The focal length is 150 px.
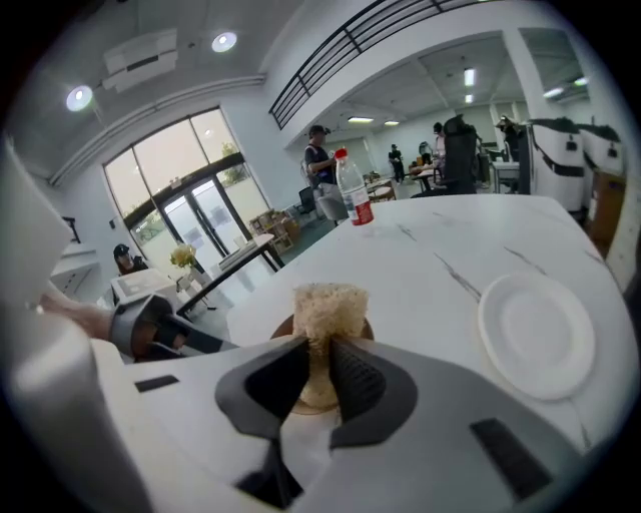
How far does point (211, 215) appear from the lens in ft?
10.830

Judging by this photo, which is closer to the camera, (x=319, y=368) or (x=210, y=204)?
(x=319, y=368)

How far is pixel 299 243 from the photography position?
10.785 ft

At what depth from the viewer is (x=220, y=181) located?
129.27 inches

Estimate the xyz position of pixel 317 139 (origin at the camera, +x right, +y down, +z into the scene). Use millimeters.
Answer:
(-58, -1541, 1648)

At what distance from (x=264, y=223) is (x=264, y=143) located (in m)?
2.586

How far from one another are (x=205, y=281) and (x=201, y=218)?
332.2 cm

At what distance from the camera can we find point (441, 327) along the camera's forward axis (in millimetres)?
135

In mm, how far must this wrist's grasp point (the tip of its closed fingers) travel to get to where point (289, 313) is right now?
172

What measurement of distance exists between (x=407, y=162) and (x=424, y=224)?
6700 mm

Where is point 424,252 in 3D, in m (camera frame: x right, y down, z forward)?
(0.186, -0.012, 0.247)

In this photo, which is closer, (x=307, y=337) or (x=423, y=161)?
(x=307, y=337)

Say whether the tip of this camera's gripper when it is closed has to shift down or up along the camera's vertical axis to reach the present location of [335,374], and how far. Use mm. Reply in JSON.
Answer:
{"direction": "down", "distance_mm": 28}

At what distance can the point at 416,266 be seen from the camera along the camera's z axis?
9.07 inches

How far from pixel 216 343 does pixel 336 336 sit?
0.112 m

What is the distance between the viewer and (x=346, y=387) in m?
0.077

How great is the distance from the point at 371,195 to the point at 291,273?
70.55 inches

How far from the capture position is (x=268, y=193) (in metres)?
3.783

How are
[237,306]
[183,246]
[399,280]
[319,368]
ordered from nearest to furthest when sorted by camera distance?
[319,368], [399,280], [237,306], [183,246]

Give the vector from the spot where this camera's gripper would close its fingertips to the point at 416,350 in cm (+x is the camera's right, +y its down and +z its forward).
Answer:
(10.5, 4.2, 2.3)

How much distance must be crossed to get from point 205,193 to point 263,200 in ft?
5.172

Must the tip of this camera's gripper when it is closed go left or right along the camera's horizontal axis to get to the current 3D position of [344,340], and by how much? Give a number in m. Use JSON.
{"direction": "right", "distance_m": 0.021}

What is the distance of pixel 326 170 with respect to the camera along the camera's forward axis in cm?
176.9

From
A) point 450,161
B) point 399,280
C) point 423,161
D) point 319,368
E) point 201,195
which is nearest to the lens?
point 319,368

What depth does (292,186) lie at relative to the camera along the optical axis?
410.2 centimetres

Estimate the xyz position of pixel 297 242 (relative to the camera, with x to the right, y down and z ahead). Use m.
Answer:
(-0.555, -0.373, 3.375)

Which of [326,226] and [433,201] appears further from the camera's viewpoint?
[326,226]
